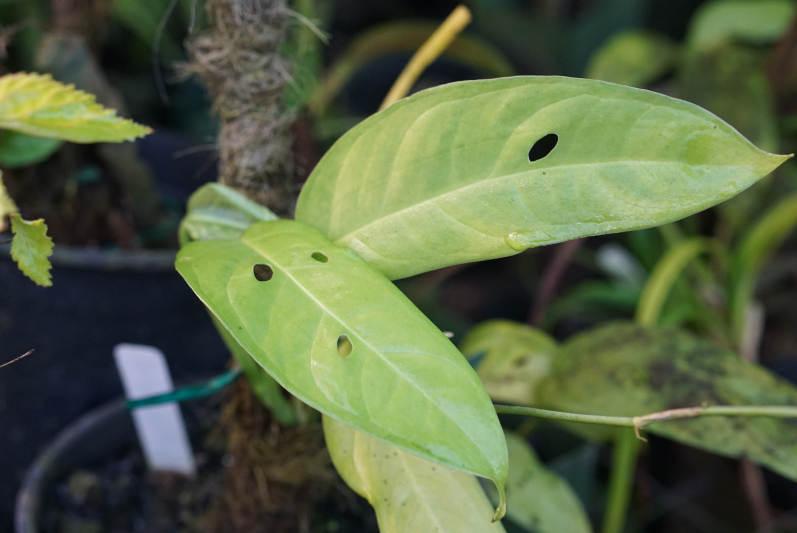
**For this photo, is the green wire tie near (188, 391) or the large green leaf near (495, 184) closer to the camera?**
The large green leaf

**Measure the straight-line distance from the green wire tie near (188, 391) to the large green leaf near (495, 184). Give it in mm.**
192 mm

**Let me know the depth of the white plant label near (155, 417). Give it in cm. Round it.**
46 cm

